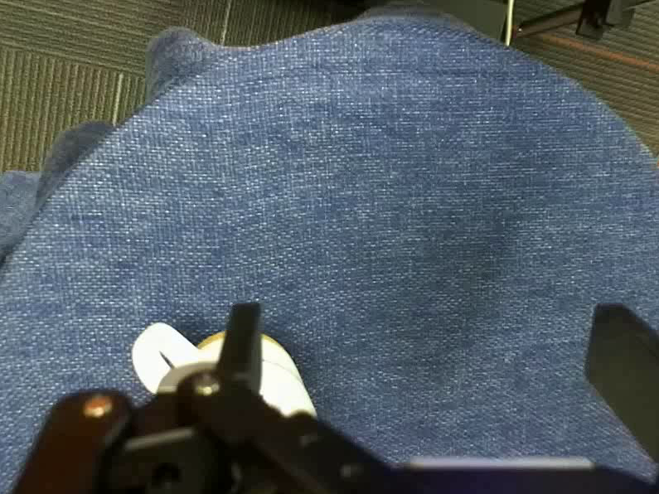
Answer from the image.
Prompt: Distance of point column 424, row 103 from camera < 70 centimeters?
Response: yes

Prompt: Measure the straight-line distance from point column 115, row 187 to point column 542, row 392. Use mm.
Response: 376 millimeters

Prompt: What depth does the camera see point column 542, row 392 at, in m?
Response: 0.515 meters

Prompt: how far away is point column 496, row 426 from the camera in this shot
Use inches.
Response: 20.2 inches

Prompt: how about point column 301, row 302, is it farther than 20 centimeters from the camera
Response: yes

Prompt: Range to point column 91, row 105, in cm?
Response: 102.0 centimeters

